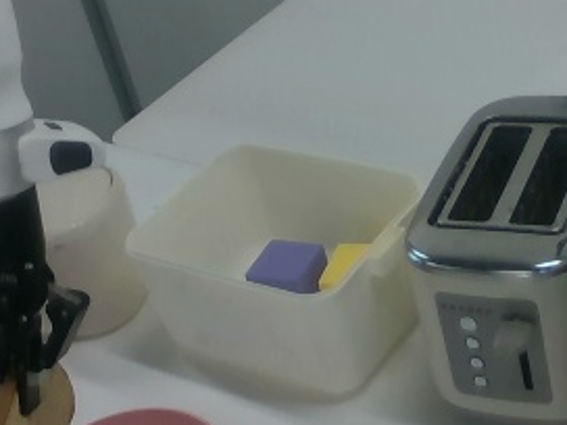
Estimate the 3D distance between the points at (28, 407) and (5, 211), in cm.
16.5
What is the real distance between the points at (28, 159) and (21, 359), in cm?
15.9
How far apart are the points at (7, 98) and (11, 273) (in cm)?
13.3
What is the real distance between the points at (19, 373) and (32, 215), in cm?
12.6
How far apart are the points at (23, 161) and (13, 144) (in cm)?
1.4
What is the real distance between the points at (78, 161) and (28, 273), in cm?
8.9
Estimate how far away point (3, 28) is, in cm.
85.9
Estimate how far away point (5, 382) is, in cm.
95.9
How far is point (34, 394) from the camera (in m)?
0.956
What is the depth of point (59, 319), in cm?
91.9
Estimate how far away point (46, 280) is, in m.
0.929
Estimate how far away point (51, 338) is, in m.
0.927
